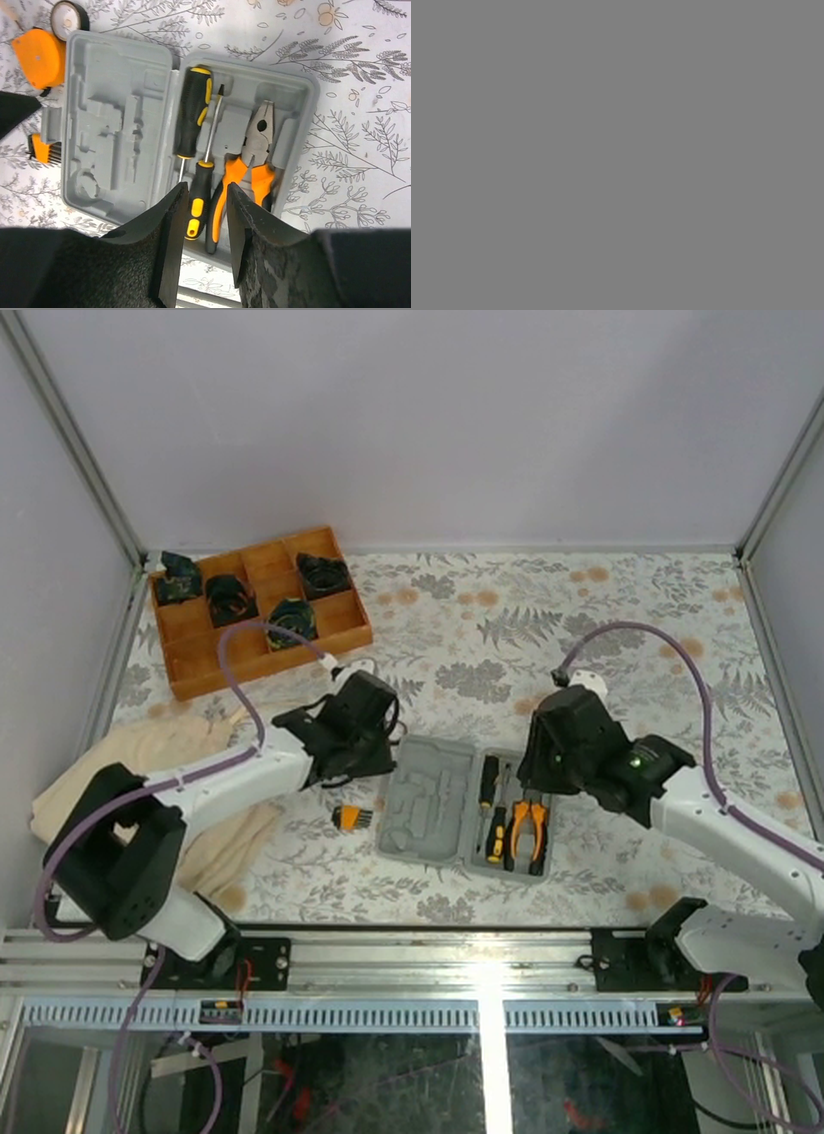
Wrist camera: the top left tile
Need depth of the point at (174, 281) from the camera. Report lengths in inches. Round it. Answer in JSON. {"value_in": 4}
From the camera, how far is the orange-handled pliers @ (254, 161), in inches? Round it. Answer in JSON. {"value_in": 9}
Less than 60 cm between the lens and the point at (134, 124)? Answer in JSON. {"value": true}
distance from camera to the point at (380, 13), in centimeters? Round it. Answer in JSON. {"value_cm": 19}
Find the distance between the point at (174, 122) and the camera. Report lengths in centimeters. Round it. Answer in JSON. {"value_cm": 24}
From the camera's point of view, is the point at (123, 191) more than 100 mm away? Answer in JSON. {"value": true}
